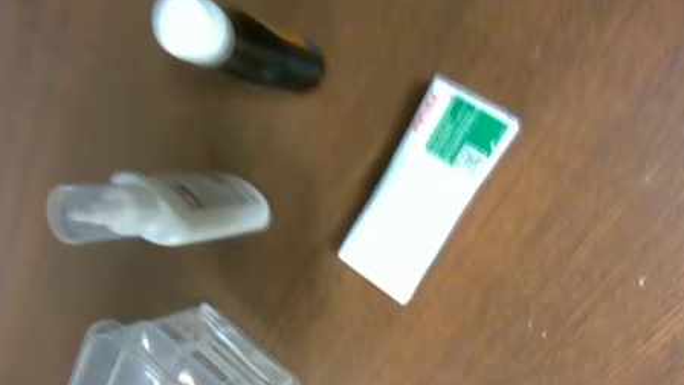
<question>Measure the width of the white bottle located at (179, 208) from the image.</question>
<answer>4.0 cm</answer>
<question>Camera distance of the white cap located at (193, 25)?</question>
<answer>23.1 cm</answer>
